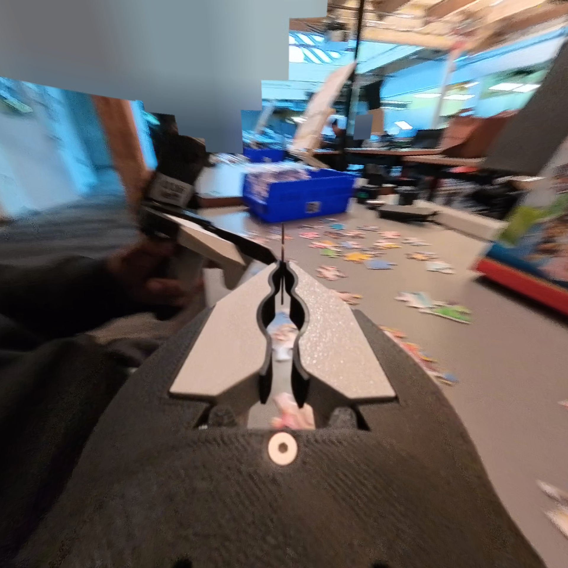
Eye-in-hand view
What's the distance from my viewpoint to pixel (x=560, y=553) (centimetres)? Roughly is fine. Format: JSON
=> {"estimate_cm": 13}
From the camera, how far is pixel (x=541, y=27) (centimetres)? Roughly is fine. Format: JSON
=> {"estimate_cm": 406}
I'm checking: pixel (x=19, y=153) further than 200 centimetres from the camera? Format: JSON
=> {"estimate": true}
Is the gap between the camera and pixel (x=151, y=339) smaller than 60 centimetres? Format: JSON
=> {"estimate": true}
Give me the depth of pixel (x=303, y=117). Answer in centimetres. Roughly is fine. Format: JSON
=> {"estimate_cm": 142}
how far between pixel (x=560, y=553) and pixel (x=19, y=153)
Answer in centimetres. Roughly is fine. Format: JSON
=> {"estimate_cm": 523}
